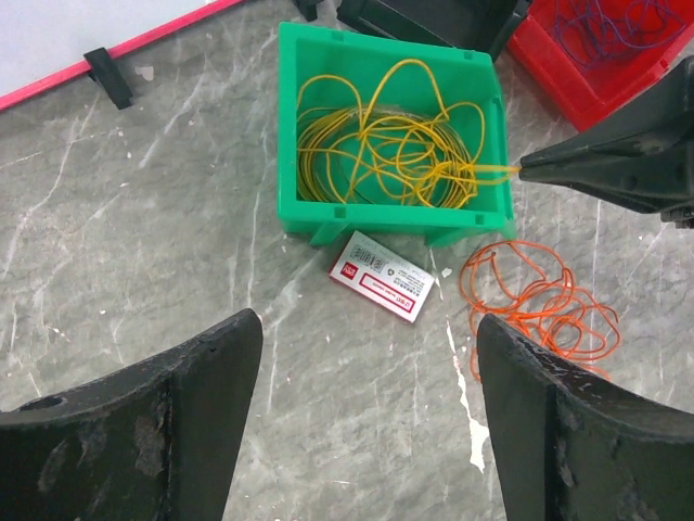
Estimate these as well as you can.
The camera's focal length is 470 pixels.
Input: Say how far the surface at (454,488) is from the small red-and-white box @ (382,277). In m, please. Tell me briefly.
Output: It's about 0.164 meters.
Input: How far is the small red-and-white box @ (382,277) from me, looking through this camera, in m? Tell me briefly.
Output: 0.333 meters or so.
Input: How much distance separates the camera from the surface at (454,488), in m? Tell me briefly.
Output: About 0.334 meters.
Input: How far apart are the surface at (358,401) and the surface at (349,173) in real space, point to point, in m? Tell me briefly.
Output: I get 0.164 meters.
